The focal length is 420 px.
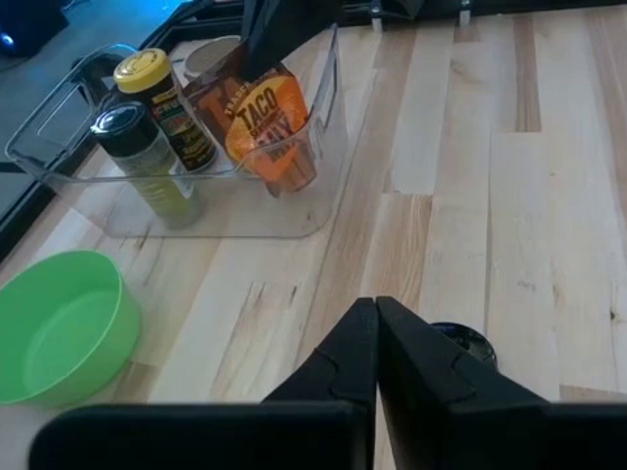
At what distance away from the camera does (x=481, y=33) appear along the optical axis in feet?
1.564

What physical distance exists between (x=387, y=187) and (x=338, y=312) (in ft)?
0.410

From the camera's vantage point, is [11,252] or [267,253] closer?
[267,253]

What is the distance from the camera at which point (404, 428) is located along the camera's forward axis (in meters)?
0.077

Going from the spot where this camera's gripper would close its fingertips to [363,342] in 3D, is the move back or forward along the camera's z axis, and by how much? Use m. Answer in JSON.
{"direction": "back", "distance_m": 0.031}

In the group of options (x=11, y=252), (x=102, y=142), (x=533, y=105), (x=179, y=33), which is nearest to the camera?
(x=102, y=142)

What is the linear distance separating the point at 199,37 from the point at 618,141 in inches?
22.15

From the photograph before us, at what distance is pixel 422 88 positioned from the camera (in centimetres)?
44.0

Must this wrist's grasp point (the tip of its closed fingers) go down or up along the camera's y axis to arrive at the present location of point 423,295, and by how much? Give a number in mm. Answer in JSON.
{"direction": "down", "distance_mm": 23}

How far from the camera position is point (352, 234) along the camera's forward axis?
13.55 inches

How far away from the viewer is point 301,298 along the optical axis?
0.319m

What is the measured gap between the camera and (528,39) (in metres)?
0.448

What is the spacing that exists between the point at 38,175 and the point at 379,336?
34.3 centimetres

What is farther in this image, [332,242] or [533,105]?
[533,105]

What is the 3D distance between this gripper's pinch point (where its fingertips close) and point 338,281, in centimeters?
21.2

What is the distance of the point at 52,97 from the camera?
0.391 m

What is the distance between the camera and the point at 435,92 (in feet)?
1.416

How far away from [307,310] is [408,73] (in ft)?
0.981

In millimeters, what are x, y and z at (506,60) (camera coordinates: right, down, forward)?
(205, -185, 436)

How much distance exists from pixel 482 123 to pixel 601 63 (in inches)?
5.61

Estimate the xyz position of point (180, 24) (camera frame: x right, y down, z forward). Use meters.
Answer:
(-0.196, -0.313, 0.642)

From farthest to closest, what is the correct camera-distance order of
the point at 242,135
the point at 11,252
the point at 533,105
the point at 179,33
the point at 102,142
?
the point at 179,33 → the point at 11,252 → the point at 533,105 → the point at 102,142 → the point at 242,135

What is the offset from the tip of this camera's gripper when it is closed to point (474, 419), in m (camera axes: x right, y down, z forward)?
(0.001, 0.001, -0.061)

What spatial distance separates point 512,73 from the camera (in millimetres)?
420

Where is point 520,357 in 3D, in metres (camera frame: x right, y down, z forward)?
(0.128, 0.076, 0.252)

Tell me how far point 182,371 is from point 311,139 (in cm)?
18.8

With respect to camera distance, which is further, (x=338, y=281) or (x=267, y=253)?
(x=267, y=253)
